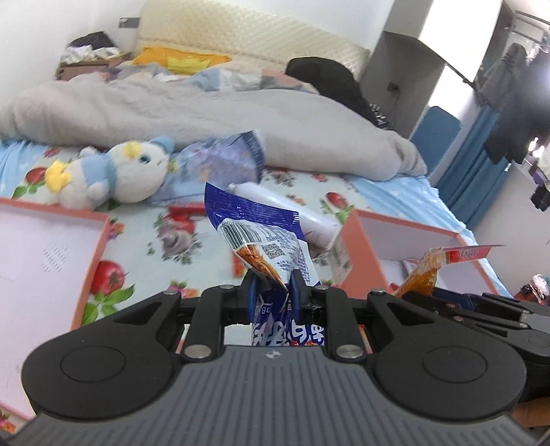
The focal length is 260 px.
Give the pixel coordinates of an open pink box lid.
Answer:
(41, 254)

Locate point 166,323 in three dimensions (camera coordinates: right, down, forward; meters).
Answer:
(-0.036, 0.036, 0.074)

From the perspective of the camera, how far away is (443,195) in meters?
2.229

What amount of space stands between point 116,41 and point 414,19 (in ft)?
7.399

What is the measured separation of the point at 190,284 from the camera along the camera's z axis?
36.3cm

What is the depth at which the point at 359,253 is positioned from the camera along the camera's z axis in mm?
400

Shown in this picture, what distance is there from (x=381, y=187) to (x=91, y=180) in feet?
2.682

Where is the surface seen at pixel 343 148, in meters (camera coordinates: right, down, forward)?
(0.215, -0.211, 0.771)

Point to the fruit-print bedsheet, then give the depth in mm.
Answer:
(144, 240), 396 mm

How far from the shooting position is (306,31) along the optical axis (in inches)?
61.72

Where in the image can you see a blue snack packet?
(254, 237)

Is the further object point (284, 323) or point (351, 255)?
point (351, 255)

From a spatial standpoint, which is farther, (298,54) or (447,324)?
(298,54)

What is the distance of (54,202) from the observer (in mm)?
333

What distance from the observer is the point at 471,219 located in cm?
194.1

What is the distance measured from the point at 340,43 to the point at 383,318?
2165mm

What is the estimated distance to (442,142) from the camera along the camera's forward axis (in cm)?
154.8

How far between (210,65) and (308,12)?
90.2cm

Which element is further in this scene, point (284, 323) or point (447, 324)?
point (284, 323)

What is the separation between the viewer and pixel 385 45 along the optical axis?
1671mm

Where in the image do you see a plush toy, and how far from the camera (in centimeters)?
(113,175), 38.3 centimeters

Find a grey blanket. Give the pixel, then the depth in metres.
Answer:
[206,117], 0.660 metres

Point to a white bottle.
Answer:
(275, 199)
